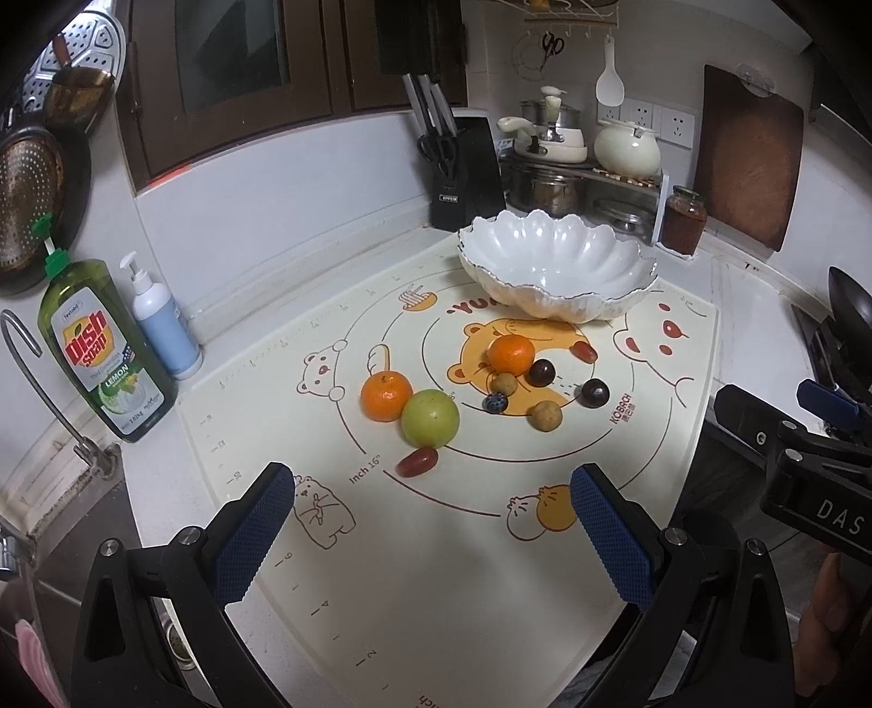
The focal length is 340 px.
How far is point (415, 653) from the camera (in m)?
0.164
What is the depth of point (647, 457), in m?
0.254
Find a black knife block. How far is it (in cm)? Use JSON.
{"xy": [473, 195], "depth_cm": 58.0}
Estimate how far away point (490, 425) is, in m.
0.299
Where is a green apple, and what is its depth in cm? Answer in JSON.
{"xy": [431, 416], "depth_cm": 26.4}
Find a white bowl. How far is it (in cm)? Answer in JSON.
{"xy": [558, 269], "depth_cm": 48.6}
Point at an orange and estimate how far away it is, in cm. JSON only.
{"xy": [386, 391], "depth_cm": 29.0}
